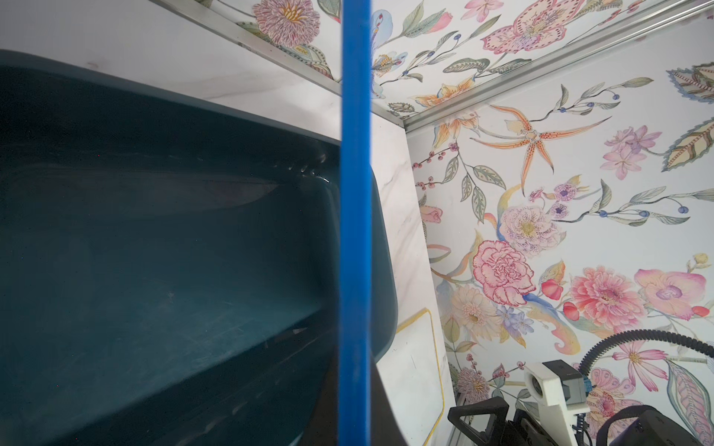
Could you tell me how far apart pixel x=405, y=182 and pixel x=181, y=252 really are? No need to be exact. 0.50 metres
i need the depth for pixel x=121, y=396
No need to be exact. 0.17 metres
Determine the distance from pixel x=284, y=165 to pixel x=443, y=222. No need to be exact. 0.54 metres
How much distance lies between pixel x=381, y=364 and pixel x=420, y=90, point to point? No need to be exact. 0.55 metres
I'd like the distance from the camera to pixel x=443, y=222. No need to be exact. 0.71 metres
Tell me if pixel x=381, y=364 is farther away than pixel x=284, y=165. yep
